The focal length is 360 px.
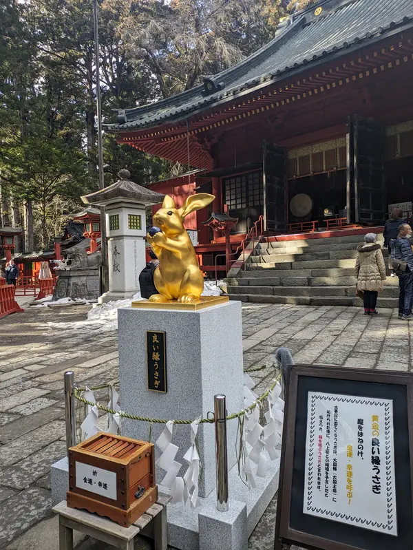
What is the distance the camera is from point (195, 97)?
14656 mm

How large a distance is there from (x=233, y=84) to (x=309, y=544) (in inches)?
583

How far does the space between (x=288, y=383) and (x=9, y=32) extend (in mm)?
32024

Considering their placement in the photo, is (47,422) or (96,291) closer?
(47,422)

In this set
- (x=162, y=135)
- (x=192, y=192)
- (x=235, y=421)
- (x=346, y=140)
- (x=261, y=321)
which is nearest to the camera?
(x=235, y=421)

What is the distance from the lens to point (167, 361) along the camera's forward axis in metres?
1.94

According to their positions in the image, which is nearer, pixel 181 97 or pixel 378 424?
pixel 378 424

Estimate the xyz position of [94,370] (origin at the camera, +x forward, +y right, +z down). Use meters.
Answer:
(4.35, -1.37, 1.17)

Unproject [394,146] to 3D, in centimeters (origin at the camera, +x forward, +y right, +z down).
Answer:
(1158, 610, -416)

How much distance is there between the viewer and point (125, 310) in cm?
210

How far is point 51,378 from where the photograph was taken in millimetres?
4188

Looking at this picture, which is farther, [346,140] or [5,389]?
[346,140]

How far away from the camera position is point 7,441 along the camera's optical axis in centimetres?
272

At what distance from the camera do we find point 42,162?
21.5 m

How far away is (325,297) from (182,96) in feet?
35.8

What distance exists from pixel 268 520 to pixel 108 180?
88.7 ft

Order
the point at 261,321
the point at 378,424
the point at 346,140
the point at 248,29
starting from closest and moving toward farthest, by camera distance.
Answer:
the point at 378,424 → the point at 261,321 → the point at 346,140 → the point at 248,29

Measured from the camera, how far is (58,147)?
23.2 metres

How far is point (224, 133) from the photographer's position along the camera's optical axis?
14.3m

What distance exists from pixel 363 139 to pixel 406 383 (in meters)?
11.4

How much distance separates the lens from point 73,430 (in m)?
2.01

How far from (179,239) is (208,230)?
14.9 metres

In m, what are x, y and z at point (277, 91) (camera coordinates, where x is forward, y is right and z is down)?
(9.91, 1.98, -5.10)
